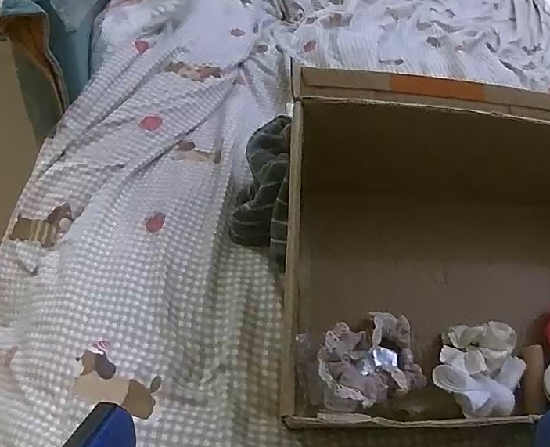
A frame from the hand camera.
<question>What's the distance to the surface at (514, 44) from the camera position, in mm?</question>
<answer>856</answer>
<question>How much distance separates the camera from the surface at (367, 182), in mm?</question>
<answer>356</answer>
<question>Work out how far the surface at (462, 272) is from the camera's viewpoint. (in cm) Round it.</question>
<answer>34</answer>
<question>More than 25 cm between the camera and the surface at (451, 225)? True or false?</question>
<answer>True</answer>
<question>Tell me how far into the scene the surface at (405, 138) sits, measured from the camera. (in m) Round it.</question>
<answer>0.31</answer>
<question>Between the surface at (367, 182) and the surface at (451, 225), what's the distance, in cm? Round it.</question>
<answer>7</answer>
